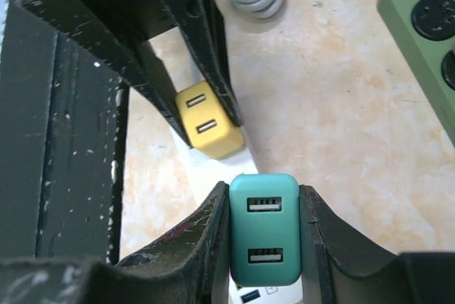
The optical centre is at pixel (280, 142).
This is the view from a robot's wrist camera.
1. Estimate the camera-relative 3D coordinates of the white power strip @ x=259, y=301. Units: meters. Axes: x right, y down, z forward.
(-0.014, 0.104, 0.232)
